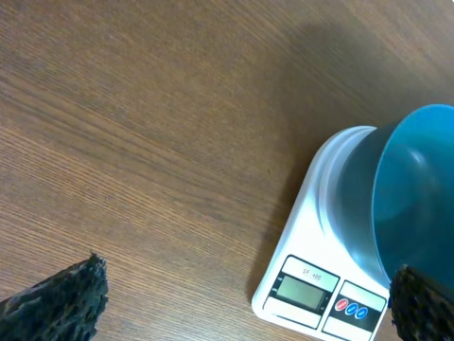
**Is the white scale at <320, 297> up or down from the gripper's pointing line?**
down

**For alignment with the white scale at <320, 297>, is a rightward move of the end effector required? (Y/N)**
Y

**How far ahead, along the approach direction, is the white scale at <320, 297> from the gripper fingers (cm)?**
approx. 14.0 cm

